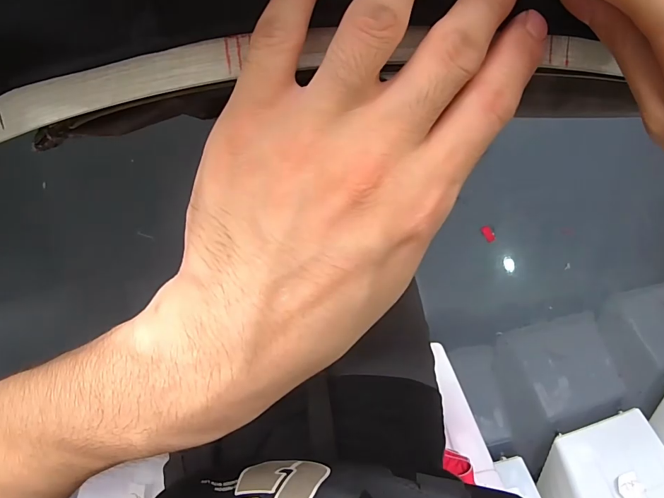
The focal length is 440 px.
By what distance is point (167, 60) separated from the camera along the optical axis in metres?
0.14

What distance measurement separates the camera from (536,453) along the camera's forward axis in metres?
2.05

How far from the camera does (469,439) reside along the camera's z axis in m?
1.06

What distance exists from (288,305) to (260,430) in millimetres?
340

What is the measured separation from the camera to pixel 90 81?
13.5 cm

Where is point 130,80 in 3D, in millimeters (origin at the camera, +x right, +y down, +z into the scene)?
(-74, -61, 137)

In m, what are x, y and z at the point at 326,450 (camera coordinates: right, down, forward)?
(-0.008, 0.186, 0.374)

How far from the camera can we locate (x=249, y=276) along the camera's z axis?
122 mm

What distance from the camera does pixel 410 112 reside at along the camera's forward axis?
11.6 cm

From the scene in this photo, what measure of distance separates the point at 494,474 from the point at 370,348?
2.569 ft

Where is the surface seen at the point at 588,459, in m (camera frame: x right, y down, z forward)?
(1.289, 1.066, 1.741)

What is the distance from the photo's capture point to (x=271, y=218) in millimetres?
119

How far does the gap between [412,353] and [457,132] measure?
0.40 metres

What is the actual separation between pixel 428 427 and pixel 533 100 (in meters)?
0.36

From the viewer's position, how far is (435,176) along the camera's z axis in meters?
0.12

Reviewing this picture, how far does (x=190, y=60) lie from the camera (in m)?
0.14
